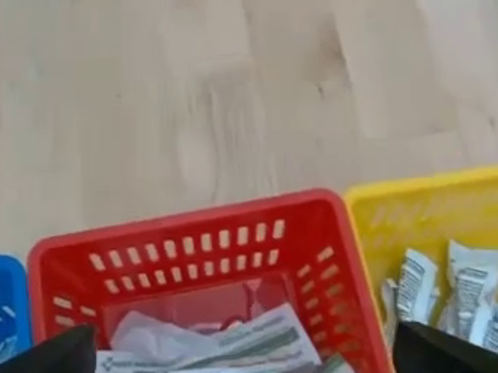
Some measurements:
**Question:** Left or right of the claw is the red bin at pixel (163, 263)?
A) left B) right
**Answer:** A

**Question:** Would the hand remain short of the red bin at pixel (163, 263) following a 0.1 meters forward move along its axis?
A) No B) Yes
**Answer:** A

